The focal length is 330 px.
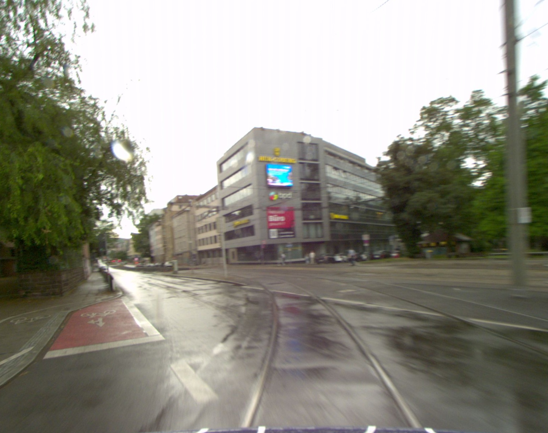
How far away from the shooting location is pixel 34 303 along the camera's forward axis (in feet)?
46.8

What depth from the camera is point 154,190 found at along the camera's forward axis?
724 inches

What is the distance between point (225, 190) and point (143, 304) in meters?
46.4

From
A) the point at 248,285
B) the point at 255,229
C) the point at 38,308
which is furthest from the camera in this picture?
the point at 255,229

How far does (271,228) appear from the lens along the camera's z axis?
46719 millimetres

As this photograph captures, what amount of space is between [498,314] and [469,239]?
49129 mm

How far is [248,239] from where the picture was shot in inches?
1955

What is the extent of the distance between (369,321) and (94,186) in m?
17.6

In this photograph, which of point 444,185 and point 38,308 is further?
point 444,185

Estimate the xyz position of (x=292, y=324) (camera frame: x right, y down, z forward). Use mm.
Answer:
(453, 2638, 7698)

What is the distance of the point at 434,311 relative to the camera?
28.5 ft

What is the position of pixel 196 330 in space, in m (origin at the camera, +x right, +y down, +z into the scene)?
(-1.87, 2.73, 7.42)

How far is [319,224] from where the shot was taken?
170ft

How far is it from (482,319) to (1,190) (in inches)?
691

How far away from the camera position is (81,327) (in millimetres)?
8508

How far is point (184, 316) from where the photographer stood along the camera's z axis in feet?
30.5

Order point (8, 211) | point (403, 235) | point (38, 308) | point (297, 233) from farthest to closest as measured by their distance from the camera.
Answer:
point (297, 233) → point (403, 235) → point (8, 211) → point (38, 308)

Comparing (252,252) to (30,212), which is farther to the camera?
(252,252)

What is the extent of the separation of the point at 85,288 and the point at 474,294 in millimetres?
22684

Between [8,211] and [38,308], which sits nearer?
[38,308]

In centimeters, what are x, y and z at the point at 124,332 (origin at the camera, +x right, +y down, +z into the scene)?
(-374, 289, 770)

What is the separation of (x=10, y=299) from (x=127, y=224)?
7.69 meters

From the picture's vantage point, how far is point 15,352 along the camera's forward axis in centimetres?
600
